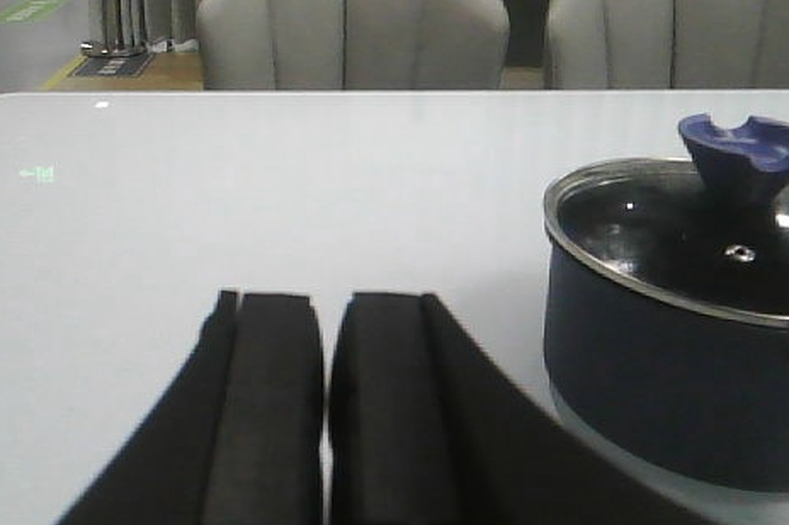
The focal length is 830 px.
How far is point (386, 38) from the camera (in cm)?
136.0
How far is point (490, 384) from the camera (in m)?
0.089
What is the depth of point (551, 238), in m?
0.394
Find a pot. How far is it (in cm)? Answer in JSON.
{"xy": [713, 306], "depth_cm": 32.8}
